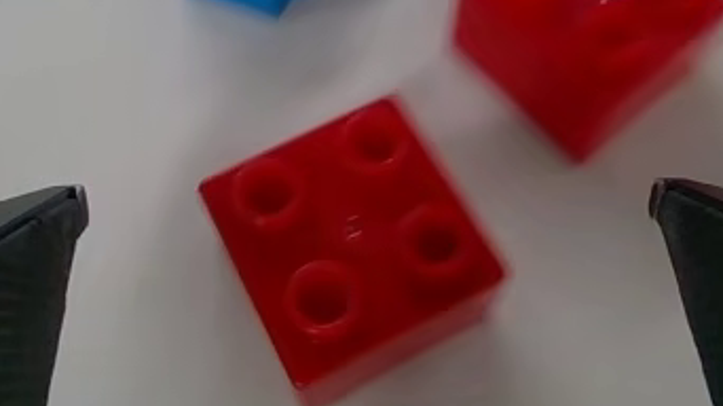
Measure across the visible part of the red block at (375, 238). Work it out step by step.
True size ≈ 3.0 cm
Edge pixels: (253, 298), (458, 199)
Apparent size = √((458 − 253)² + (298 − 199)²) = 228 px
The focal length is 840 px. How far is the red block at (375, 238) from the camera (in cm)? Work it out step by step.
Depth = focal length × true size / apparent size = 840 × 3.0 / 228 = 11.1 cm
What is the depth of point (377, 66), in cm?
15.6
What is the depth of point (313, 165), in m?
0.12
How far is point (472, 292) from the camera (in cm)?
10.7
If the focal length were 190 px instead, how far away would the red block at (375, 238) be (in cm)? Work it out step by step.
Depth = focal length × true size / apparent size = 190 × 3.0 / 228 = 2.5 cm
